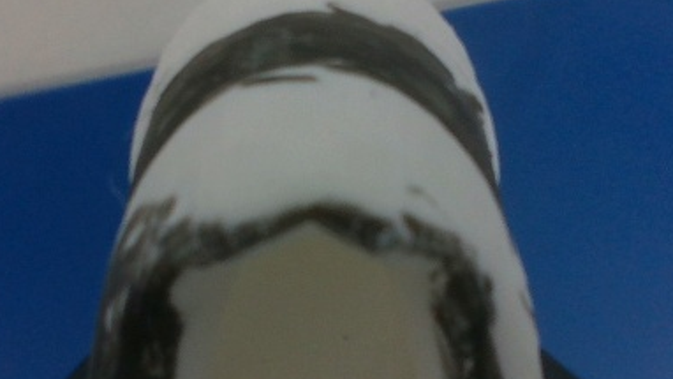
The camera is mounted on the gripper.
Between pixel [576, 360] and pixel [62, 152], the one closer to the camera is pixel [62, 152].
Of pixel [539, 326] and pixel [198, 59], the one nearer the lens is pixel [198, 59].
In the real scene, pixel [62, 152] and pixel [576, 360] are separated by 13.1 cm, point to point.
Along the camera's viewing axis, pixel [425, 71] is 16.4 cm out.
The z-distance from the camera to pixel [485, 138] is 18.1 cm.
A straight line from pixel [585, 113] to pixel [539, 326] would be 5.2 cm long.
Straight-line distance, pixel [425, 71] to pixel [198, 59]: 4.9 cm.
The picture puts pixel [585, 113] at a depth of 18.5 cm.
